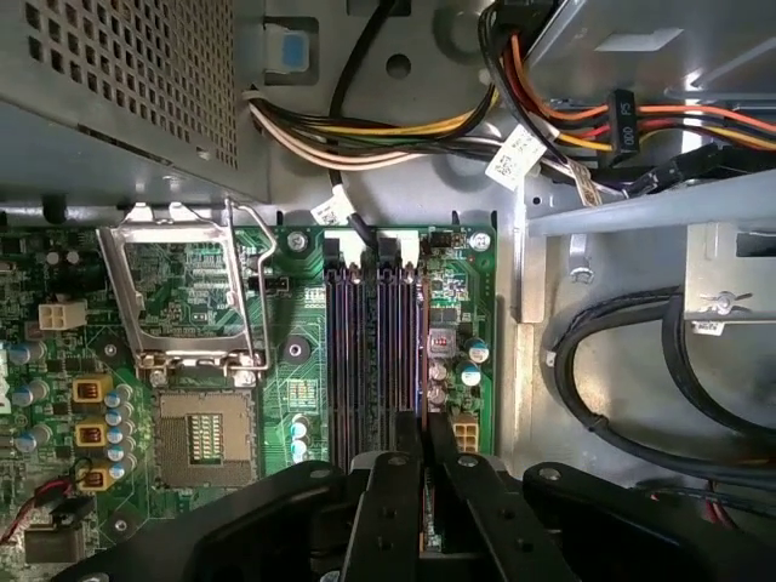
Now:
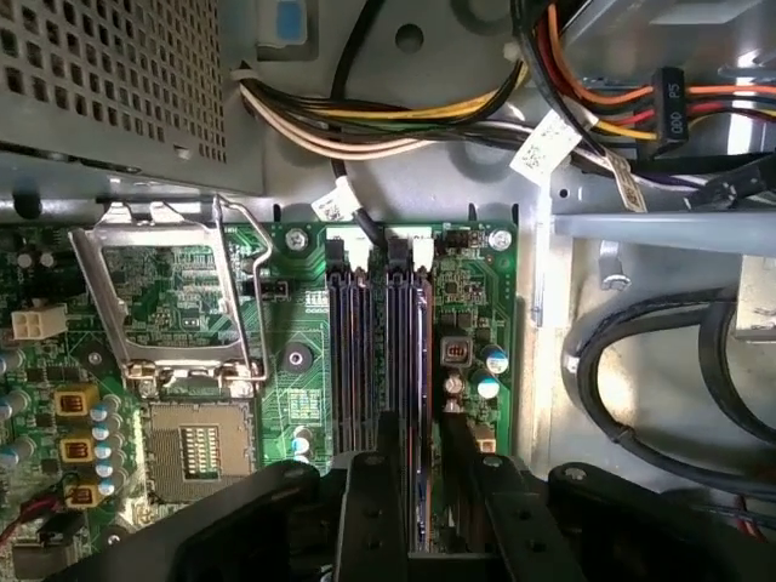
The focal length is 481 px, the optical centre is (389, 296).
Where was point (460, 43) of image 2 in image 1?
[442, 70]
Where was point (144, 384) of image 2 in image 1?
[155, 374]
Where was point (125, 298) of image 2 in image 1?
[141, 293]
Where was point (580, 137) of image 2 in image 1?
[545, 148]
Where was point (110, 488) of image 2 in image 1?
[120, 471]
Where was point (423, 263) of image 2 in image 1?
[410, 259]
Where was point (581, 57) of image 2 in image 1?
[546, 82]
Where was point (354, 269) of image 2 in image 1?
[349, 266]
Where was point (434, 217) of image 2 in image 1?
[421, 222]
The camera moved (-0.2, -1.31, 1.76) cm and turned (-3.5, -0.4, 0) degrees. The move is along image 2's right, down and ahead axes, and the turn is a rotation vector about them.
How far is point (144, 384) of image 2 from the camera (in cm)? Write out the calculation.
Same point in image 1: (155, 374)
Lens distortion: small
Without the rotation = (155, 374) rotated by (3.5, 0.4, 0) degrees = (161, 344)
Disparity in y = 344 - 384 = -40 px
Pixels from centre = 344 - 296 = 48 px
Depth = (focal length * move down - pixels from centre * move ahead) / disparity = (481 * (-1.31) - 48 * 1.76) / (-40) = (-630.11 - 84.48) / (-40) = -714.59 / (-40) = 17.9 cm
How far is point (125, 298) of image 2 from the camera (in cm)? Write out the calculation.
Same point in image 1: (141, 293)
Lens distortion: small
Without the rotation = (141, 293) rotated by (3.5, 0.4, 0) degrees = (145, 264)
Disparity in y = 264 - 298 = -34 px
Pixels from centre = 264 - 296 = -32 px
Depth = (focal length * move down - pixels from centre * move ahead) / disparity = (481 * (-1.31) - (-32) * 1.76) / (-34) = (-630.11 - (-56.32)) / (-34) = -573.79 / (-34) = 16.9 cm
